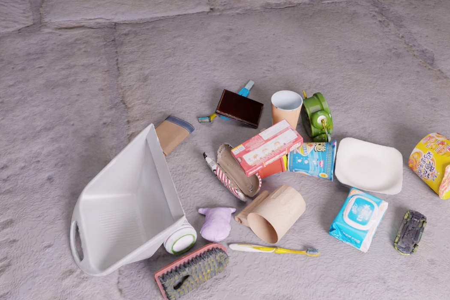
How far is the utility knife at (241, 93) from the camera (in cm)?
114.4
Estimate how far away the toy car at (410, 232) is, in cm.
85.4
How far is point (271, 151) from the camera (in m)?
0.892
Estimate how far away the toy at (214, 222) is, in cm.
83.6
